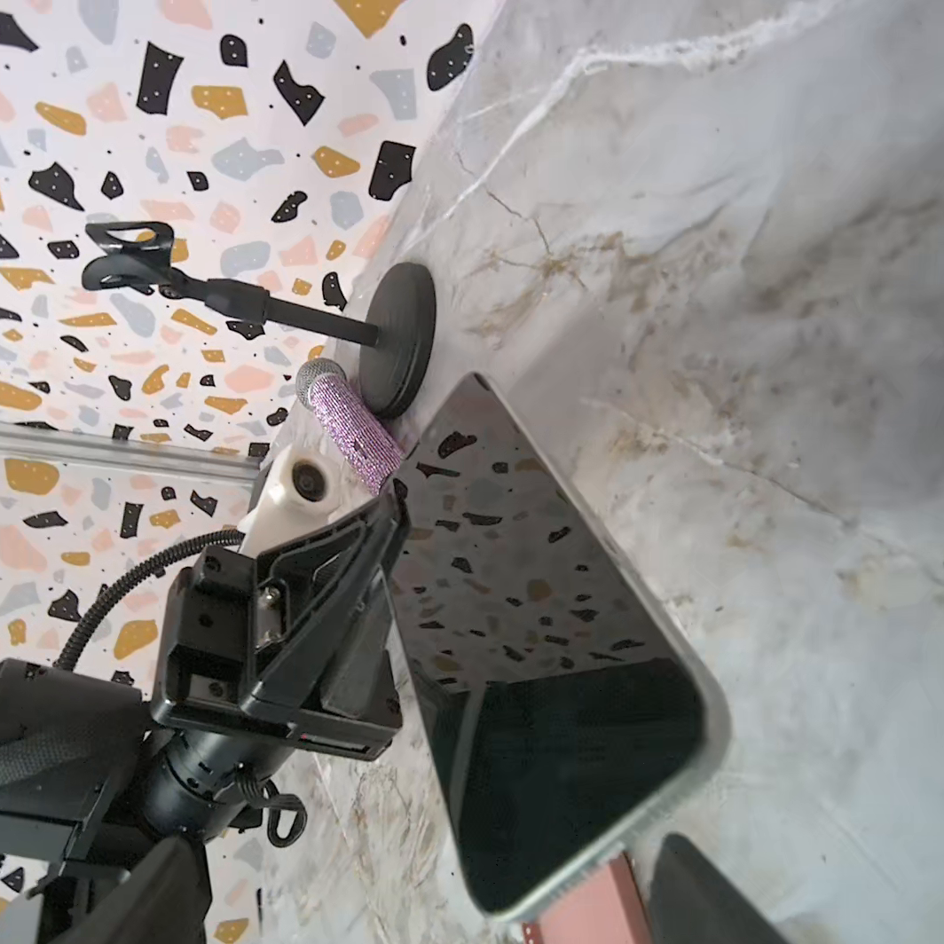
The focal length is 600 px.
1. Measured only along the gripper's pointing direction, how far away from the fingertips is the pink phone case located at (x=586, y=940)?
Close to 9.3 cm.
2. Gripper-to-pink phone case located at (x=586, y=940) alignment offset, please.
Jog 7.2 cm right and 17.7 cm down.
